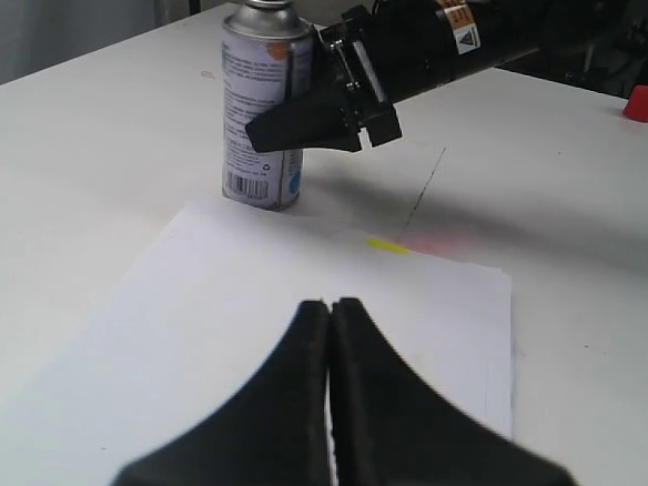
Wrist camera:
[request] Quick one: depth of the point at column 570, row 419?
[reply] approximately 11.6 inches
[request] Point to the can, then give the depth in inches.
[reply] column 259, row 107, 14.0 inches
